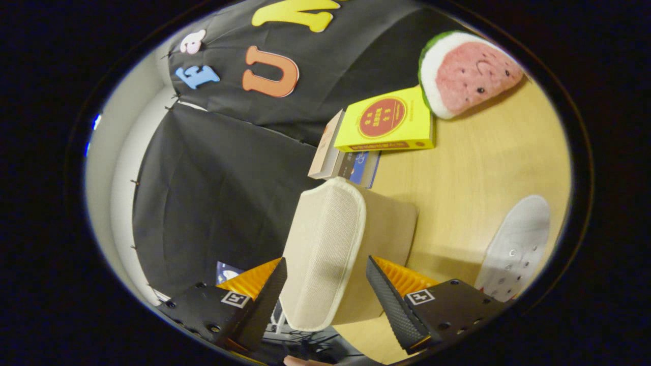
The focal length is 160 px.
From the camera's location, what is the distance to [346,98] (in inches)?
22.23

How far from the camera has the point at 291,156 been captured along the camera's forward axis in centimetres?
95.2

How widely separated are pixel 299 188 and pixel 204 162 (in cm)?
68.7

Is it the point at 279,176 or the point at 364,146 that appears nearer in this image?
the point at 364,146

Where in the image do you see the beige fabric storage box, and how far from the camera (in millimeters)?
(330, 249), 164 millimeters

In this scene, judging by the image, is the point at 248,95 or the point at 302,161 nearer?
the point at 248,95

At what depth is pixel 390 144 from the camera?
31.9 cm

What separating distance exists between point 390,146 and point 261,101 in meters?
0.751

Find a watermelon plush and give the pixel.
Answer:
(465, 71)

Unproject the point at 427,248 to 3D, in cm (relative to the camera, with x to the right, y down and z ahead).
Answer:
(15.5, 11.2, 20.9)

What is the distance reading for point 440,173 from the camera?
24.3 cm

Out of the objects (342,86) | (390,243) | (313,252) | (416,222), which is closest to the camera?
(313,252)

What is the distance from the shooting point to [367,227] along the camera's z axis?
0.184 meters

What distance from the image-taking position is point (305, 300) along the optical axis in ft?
0.477

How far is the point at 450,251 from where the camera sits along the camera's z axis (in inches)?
6.65

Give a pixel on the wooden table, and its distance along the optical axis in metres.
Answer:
(468, 168), 0.190 metres

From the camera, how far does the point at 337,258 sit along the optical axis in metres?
0.162

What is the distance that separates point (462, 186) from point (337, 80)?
565 mm

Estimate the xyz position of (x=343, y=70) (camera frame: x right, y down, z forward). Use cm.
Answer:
(4.6, -46.5, 42.6)

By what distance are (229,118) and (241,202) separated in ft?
2.155
